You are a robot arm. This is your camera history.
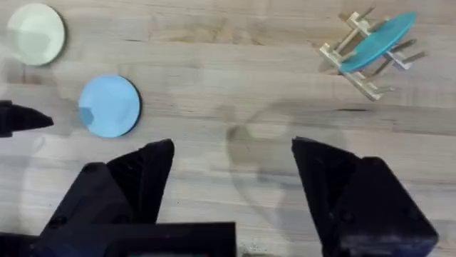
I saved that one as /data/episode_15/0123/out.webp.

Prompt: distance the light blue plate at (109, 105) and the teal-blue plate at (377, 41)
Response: About 17.7in.

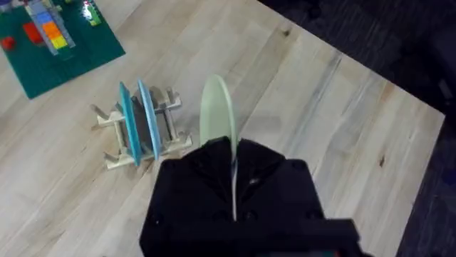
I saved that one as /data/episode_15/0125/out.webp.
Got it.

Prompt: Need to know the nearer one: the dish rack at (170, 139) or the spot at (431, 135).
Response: Should be the dish rack at (170, 139).

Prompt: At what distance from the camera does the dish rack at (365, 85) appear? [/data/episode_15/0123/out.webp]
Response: 16.9in, roughly.

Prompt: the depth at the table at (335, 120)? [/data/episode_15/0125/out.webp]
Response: It's about 18.1in away.

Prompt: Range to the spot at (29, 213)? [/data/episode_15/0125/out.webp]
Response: Depth: 14.3in.

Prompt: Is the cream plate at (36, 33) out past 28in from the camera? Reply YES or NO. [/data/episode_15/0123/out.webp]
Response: NO

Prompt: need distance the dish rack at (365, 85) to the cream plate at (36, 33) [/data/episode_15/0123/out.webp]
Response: My estimate is 23.5in.

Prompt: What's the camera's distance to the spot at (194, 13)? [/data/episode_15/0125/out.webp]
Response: It's about 18.8in away.

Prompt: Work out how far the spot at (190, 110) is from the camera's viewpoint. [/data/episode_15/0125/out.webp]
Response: I'd estimate 17.0in.

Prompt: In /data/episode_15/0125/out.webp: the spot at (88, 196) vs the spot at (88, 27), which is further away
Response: That's the spot at (88, 27).

